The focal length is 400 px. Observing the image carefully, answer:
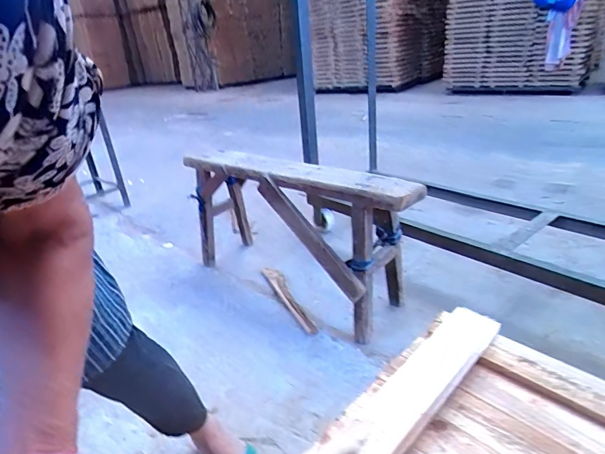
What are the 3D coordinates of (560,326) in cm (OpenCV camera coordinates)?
(75.4, 29.1, 116.2)

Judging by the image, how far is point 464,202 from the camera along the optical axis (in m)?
1.572

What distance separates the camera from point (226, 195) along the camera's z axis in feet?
5.378

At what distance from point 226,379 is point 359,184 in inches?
24.50

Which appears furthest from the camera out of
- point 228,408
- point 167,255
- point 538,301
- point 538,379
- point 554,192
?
point 554,192

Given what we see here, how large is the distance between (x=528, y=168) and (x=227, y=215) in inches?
67.35

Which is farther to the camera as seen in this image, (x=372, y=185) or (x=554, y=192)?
(x=554, y=192)

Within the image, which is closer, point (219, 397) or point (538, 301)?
point (219, 397)

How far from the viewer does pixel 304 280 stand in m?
1.439

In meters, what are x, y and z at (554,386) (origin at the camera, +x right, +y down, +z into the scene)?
(0.345, 0.219, 0.545)

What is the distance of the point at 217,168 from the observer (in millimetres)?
1383

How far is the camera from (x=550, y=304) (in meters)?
1.172

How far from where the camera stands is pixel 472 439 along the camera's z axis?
50.3 centimetres

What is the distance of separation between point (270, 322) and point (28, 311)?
0.981m

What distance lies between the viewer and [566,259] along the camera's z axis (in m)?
1.491

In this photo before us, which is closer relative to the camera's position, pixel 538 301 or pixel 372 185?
pixel 372 185

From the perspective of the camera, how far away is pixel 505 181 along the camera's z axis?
2182mm

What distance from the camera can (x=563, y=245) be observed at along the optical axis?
144.6 centimetres

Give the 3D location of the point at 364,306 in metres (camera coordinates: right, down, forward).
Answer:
(0.175, 0.222, 1.114)

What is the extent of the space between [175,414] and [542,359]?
2.016ft

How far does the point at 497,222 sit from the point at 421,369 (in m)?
1.229

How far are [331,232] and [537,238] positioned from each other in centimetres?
80.7

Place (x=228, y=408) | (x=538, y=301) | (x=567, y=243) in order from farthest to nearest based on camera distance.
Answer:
(x=567, y=243) > (x=538, y=301) > (x=228, y=408)
